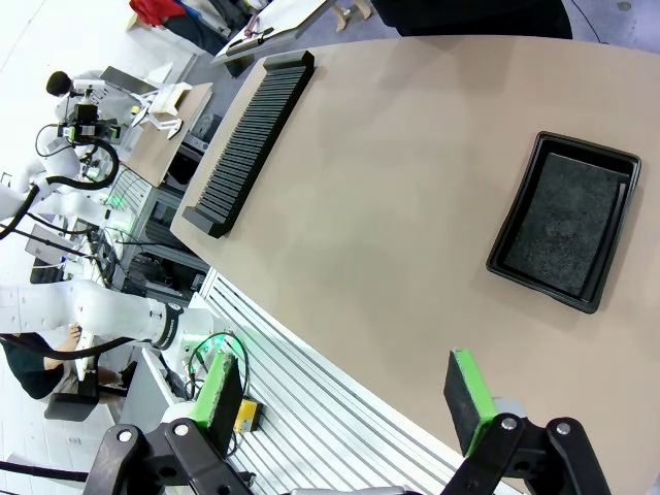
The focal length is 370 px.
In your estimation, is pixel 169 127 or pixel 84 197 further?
pixel 169 127

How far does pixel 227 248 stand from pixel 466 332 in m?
0.554

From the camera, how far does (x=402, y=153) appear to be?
0.565 metres

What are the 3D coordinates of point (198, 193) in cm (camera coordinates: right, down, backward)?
(-36.4, -16.7, -96.9)

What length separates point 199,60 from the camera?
4306mm

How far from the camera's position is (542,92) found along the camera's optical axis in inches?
17.06

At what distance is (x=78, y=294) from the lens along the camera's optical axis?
2.339 ft

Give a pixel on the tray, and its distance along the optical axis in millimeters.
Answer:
(566, 219), 367 millimeters

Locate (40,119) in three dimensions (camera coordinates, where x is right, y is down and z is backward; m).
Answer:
(-3.292, -1.533, -3.097)

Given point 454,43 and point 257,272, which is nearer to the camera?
point 454,43

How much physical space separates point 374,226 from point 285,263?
0.190 m

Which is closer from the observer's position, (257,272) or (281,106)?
(257,272)

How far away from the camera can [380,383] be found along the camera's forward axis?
0.472 metres

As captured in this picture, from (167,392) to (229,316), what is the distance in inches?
12.52

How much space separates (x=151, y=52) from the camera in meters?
3.656

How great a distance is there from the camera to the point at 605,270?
0.310 meters

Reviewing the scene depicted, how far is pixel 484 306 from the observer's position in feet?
1.359

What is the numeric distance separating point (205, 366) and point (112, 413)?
3033 millimetres
